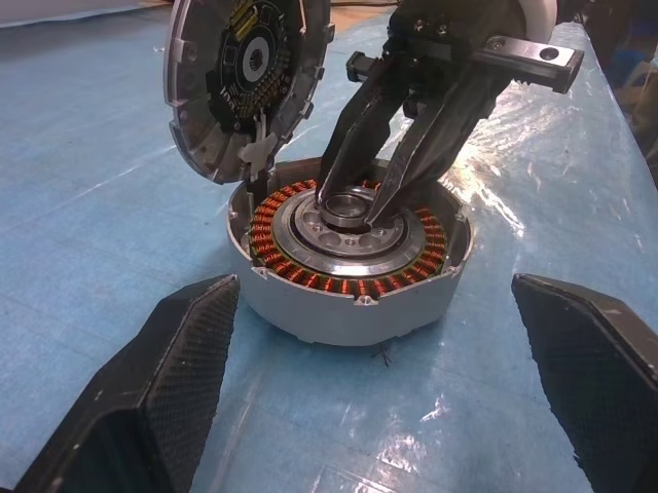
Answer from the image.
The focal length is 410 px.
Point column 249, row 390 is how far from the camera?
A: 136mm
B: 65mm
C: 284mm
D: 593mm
A
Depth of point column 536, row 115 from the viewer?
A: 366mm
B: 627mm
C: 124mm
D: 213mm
A
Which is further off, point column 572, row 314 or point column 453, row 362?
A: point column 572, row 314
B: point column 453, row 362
B
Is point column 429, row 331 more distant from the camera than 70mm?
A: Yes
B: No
A
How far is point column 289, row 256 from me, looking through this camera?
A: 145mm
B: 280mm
A
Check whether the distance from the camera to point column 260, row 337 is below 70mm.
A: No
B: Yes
A
